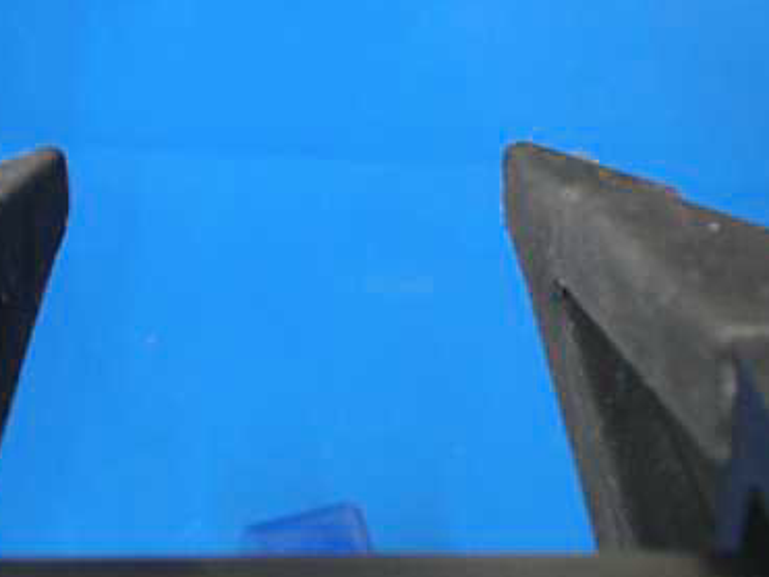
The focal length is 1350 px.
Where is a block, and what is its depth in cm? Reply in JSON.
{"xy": [311, 532], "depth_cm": 41.5}
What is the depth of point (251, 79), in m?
0.607
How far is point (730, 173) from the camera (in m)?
0.567
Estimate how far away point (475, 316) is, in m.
0.520
